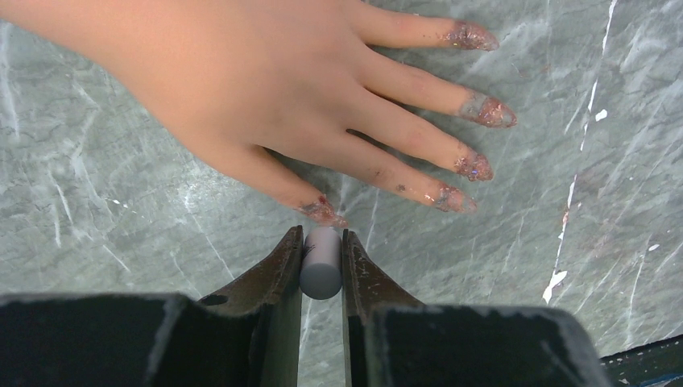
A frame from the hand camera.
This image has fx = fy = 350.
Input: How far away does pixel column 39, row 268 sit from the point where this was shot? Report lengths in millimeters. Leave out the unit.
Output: 175
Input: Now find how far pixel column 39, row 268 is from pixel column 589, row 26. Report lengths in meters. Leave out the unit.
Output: 0.302
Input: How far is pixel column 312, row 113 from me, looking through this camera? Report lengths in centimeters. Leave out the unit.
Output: 13.3
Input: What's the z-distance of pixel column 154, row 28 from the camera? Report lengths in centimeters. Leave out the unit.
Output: 10.6
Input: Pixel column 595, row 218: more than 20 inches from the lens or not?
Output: no
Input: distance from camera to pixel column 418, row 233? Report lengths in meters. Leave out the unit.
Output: 0.212
